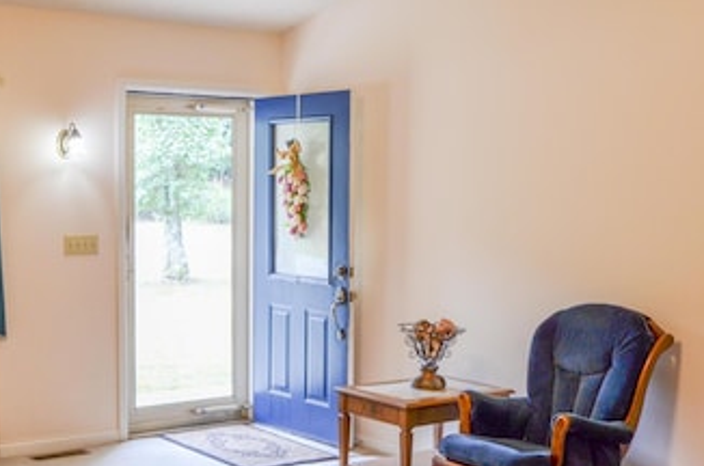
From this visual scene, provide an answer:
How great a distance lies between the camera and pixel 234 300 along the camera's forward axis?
6703 millimetres

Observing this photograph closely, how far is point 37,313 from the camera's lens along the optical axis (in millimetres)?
5846

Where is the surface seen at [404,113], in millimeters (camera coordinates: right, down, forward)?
(280, -637, 5764)

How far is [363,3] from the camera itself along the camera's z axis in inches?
236

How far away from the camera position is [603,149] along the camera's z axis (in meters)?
4.72

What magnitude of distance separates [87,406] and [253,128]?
1957 mm

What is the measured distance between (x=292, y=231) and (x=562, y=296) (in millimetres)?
1924

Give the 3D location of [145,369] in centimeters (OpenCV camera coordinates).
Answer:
(-125, 83, 645)

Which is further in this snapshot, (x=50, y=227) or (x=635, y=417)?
(x=50, y=227)

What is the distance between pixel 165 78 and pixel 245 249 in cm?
119

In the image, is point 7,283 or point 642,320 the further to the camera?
point 7,283

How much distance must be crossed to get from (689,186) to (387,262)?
193 cm

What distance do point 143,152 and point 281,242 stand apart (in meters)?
0.98

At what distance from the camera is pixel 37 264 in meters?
5.83

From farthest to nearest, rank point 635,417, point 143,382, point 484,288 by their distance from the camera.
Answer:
point 143,382 → point 484,288 → point 635,417

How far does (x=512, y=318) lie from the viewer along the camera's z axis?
512cm

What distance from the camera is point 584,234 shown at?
4.79 metres

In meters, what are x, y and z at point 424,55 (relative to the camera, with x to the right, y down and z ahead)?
(0.37, -0.92, 5.63)

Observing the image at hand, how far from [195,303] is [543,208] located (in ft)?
8.19

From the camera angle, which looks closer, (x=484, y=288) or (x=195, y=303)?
(x=484, y=288)

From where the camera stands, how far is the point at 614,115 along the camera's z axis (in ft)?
15.3

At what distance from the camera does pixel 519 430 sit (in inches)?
181

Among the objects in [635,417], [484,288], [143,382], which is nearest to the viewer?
[635,417]
